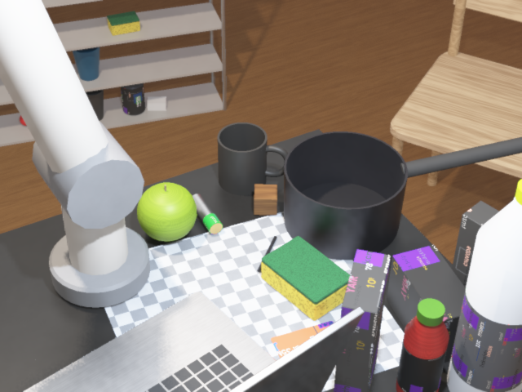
1. Give the depth of the bottle seen at (423, 349) relative to the camera. Give it in m. Leave out the unit.
1.09
2. Give the depth of the box seen at (368, 328) relative to the camera. Give it in m. Leave out the unit.
1.03
3. Give the depth of the pot seen at (359, 184) relative to the camera. Give it in m. Leave out the unit.
1.45
